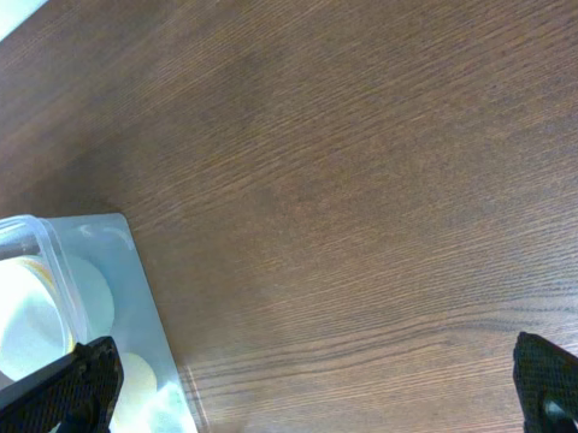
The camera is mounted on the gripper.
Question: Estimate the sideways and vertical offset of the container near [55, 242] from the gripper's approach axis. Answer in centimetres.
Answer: 19.6 centimetres to the left, 7.2 centimetres down

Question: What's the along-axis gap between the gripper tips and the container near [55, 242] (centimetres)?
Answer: around 19.0 centimetres

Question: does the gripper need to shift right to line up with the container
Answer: no

